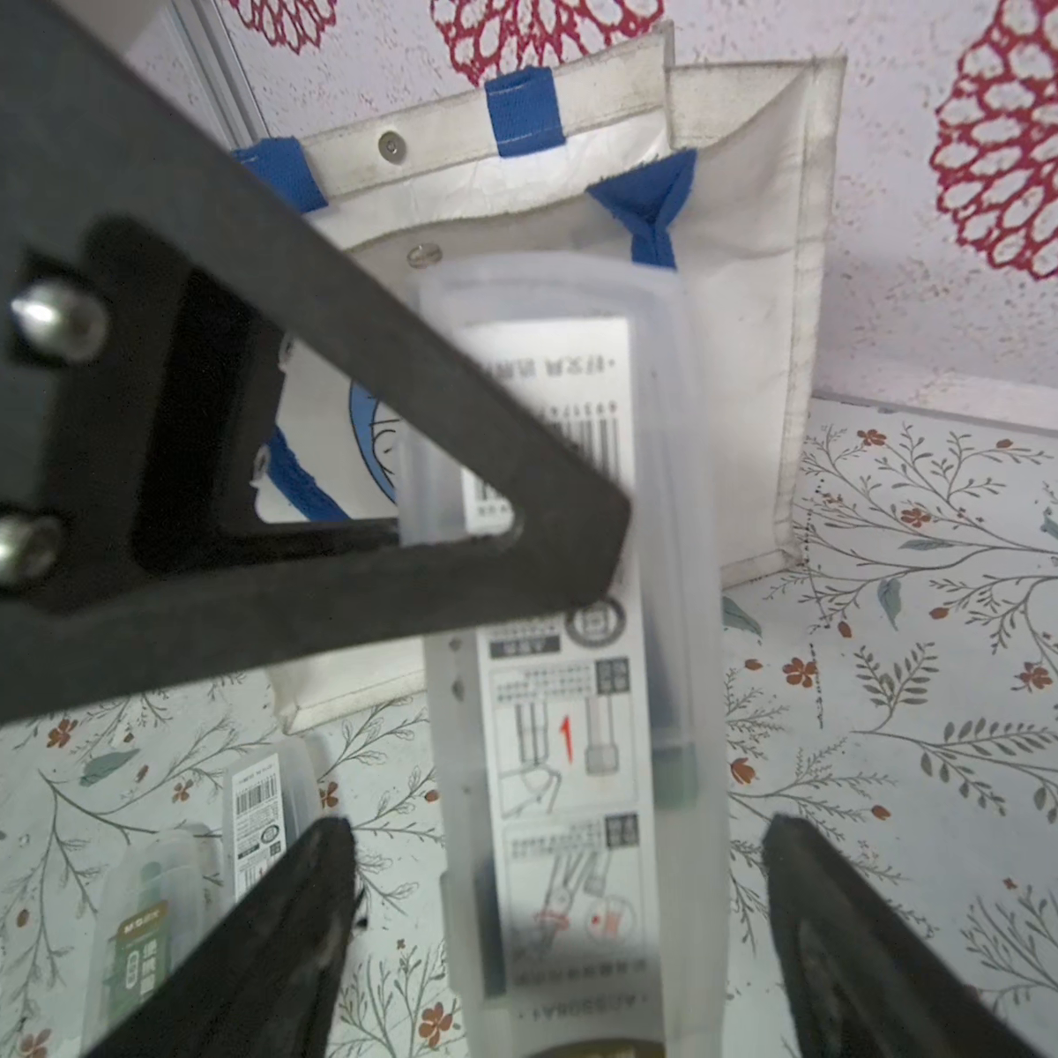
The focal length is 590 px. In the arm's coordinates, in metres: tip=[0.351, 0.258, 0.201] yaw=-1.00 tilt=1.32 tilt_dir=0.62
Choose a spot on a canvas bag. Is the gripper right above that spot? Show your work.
Canvas bag: at (758, 368)
Where the gripper would land: (565, 856)
Offset right in the picture ≈ 0.085 m
Offset up in the picture ≈ 0.223 m
Picture right, in the arm's axes = (cos(yaw), sin(yaw)) = (cos(-1.00), sin(-1.00)) = (0.540, -0.841)
Picture up, in the arm's axes = (-sin(yaw), cos(yaw)) = (0.841, 0.540)
Move = offset right · picture right + offset up · picture up = 0.085 · (0.540, -0.841) + 0.223 · (0.841, 0.540) = (0.233, 0.049) m
Goal = tip + move = (0.351, 0.258) + (0.233, 0.049) = (0.584, 0.307) m
Distance to move = √(0.233² + 0.049²) = 0.238 m
Lined up (within 0.02 m)? 0.238 ≥ 0.02, so no
